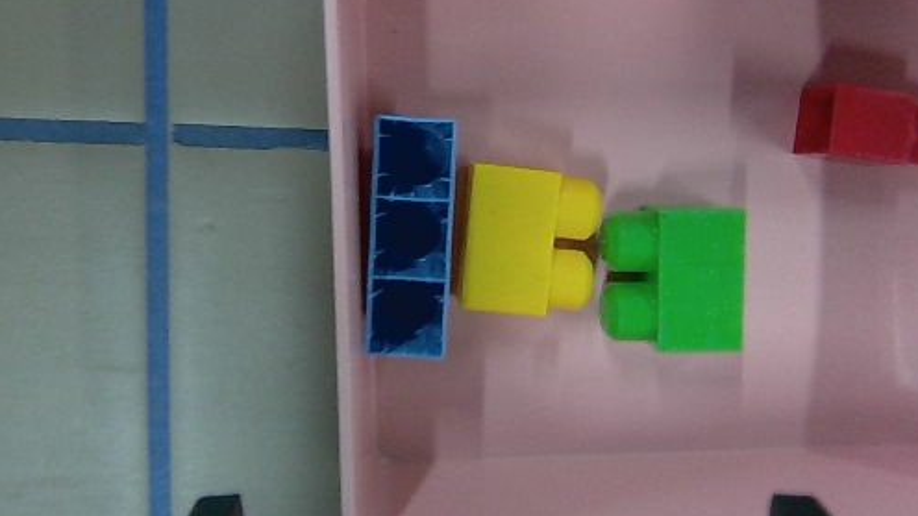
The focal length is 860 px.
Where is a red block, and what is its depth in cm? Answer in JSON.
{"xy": [854, 122], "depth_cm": 39.4}
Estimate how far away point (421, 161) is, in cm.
36.5
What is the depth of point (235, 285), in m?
0.433
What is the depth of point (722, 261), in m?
0.389
